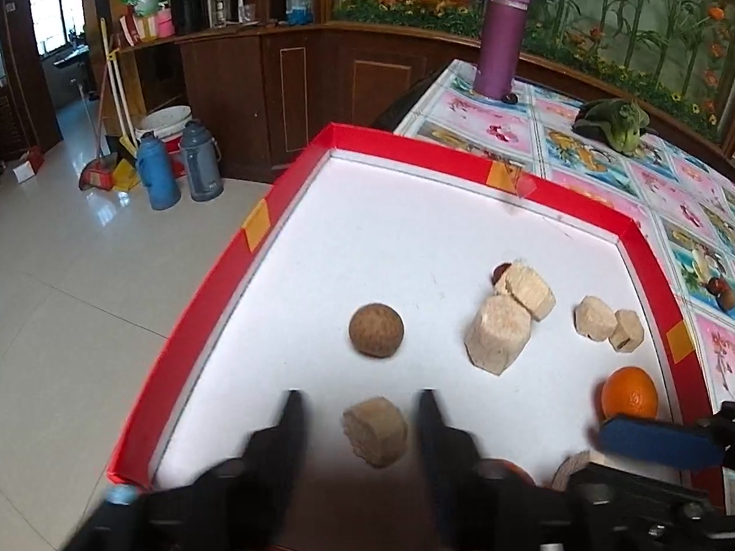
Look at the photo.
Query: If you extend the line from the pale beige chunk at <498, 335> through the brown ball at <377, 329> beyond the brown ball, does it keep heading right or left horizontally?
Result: left
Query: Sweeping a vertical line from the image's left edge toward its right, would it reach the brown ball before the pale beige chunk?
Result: yes
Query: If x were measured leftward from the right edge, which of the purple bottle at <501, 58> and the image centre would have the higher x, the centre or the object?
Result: the centre
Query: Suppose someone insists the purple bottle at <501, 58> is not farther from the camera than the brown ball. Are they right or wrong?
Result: wrong
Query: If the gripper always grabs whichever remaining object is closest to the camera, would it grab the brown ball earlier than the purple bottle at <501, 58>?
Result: yes
